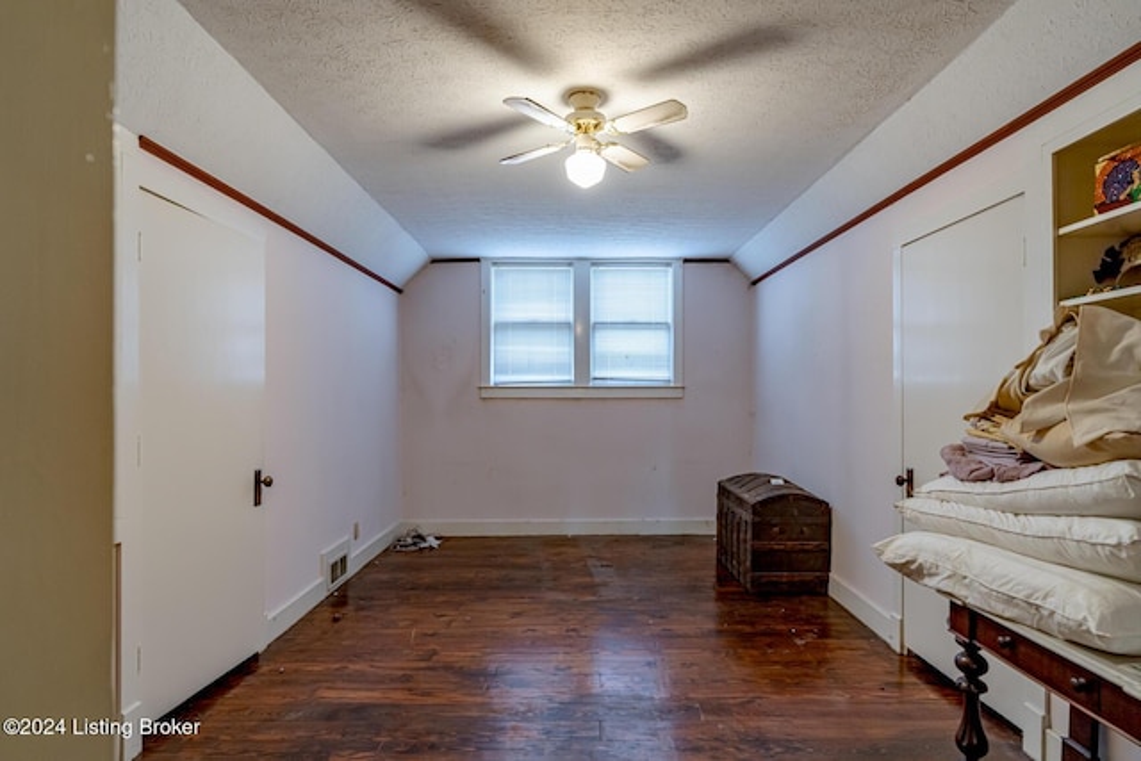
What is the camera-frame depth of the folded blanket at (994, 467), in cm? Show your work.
Opposite edges: (941, 450), (1046, 469)
True size across the view ≈ 29.4 cm
Size in pixels = √((1046 − 941)² + (469 − 450)²) = 107 px
Focal length ≈ 550 px
Depth = focal length × true size ÷ size in pixels = 550 × 29.4 ÷ 107 = 151.1 cm
